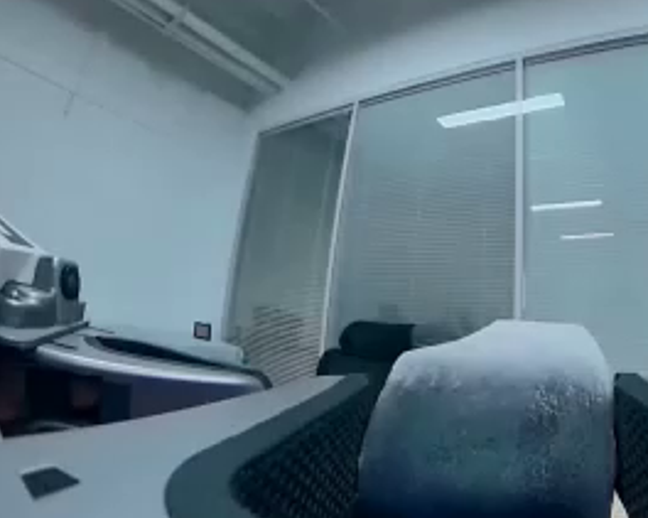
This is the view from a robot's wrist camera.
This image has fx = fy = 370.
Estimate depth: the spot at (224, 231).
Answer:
299cm
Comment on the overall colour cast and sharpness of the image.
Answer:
The image has a cool bluish tint and looks rather soft and blurry.
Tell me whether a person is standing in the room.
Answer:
No, nobody is visible.
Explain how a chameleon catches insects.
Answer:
A chameleon shoots out its long, sticky tongue to grab insects.
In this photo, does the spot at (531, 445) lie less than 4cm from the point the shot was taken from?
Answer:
no
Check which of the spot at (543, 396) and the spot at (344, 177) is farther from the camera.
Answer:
the spot at (344, 177)
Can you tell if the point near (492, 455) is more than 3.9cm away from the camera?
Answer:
yes
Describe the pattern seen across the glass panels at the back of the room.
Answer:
Thin horizontal lines, like blinds.
